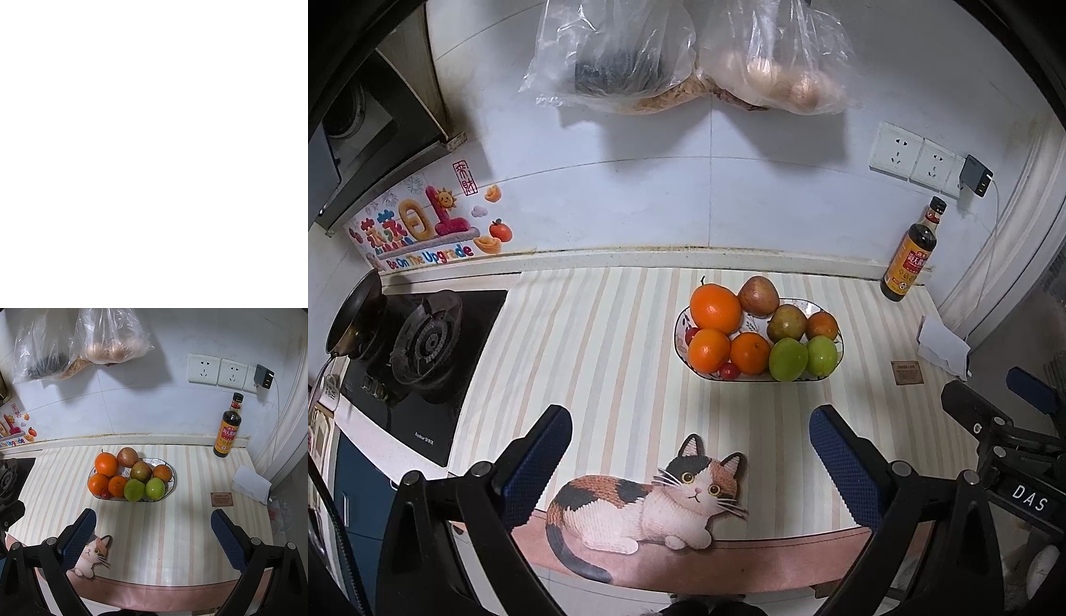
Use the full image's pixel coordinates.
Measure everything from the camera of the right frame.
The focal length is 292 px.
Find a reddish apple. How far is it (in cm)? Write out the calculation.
Location: (758, 296)
Edges: (743, 285), (775, 310)
Size in pixels = √((775 - 743)² + (310 - 285)²) = 41 px
Actual size ≈ 6.6 cm
Distance = focal length × actual size / size in pixels = 292 × 6.6 / 41 = 47.0 cm
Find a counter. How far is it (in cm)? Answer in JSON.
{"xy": [611, 332], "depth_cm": 50.7}
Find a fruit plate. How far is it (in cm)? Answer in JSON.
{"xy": [837, 353], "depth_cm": 40.3}
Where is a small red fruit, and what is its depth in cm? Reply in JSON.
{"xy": [729, 370], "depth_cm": 41.0}
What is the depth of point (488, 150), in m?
0.37
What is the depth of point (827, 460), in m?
0.09
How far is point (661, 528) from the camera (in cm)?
31.9
